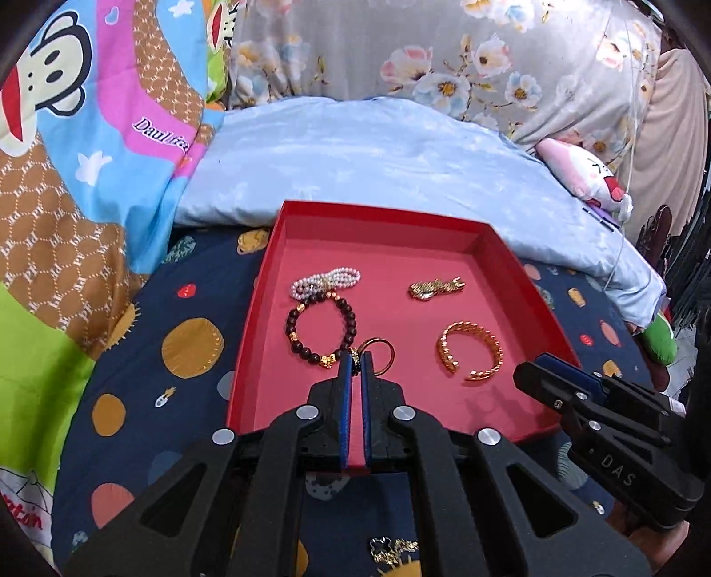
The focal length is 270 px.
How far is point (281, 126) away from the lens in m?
0.54

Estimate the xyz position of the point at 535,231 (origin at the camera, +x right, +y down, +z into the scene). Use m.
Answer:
(0.280, -0.089, 0.352)

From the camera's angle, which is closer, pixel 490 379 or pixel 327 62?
pixel 490 379

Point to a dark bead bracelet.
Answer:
[320,331]

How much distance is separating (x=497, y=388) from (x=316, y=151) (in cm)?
42.4

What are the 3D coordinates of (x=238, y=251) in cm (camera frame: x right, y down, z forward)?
(-12.4, -3.9, 27.1)

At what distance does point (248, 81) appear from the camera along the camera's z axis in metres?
0.73

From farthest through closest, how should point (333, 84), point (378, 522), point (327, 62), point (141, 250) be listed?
point (333, 84) > point (327, 62) > point (141, 250) > point (378, 522)

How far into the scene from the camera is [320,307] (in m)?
0.23

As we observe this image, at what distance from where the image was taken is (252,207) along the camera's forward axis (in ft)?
0.90

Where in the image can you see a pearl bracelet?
(326, 280)

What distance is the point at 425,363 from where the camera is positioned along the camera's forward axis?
0.20 m

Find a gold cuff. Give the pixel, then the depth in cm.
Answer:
[470,352], 21.5 cm

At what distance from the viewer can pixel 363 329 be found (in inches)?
8.69

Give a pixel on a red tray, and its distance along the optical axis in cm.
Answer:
[249, 346], 15.1 cm

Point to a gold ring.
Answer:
(383, 355)

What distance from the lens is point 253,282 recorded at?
24.0 cm

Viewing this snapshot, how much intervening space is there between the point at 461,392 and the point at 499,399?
0.04 m

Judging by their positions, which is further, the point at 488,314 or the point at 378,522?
the point at 488,314

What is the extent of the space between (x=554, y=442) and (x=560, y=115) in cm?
120.6

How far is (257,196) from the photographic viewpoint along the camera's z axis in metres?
0.29

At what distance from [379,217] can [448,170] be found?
0.28 metres

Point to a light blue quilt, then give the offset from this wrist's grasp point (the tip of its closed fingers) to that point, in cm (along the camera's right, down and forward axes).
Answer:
(355, 164), offset (0.0, -23.1, 27.0)
